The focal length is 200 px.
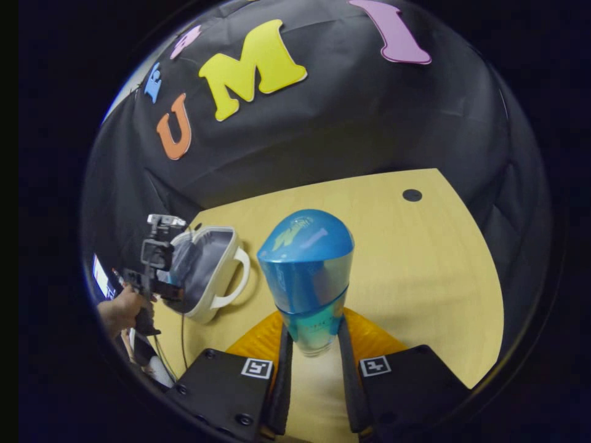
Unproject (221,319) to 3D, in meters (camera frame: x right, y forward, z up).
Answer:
(-0.163, 0.364, -0.233)

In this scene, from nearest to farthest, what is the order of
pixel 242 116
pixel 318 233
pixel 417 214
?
pixel 318 233 < pixel 417 214 < pixel 242 116

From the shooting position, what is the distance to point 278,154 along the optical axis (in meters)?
0.655

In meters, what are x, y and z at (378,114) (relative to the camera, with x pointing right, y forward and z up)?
(0.233, 0.478, 0.365)

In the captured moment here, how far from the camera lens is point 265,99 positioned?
0.521m

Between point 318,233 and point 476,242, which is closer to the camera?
point 318,233

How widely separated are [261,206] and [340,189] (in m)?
0.278

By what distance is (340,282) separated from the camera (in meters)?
0.082

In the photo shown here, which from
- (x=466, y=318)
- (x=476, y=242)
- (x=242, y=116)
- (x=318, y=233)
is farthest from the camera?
(x=242, y=116)

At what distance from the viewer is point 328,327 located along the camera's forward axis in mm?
98

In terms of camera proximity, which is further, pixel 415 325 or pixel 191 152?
pixel 191 152

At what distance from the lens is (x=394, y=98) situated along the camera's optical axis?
427mm

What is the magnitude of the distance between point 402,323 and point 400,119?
595 millimetres

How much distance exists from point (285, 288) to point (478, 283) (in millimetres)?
353

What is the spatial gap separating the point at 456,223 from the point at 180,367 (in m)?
0.737

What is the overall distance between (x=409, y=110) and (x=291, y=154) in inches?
16.30

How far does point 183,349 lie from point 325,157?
747 mm

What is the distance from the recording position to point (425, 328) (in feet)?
0.695

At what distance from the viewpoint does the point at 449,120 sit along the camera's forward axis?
0.418m

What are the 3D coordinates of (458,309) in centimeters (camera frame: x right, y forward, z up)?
(25.2, 20.6, -14.9)

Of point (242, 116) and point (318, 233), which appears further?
point (242, 116)

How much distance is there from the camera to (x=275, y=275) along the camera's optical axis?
0.075m

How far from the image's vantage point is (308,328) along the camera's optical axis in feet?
0.304
